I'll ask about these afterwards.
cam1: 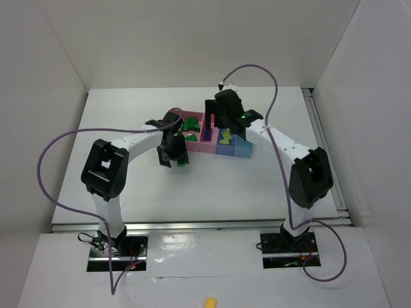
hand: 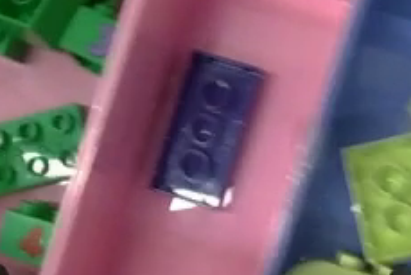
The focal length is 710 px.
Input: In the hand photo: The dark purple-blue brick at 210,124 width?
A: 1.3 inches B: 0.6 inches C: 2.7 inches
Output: A: 1.3 inches
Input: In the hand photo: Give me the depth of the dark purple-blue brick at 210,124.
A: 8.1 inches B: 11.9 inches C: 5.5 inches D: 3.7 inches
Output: B: 11.9 inches
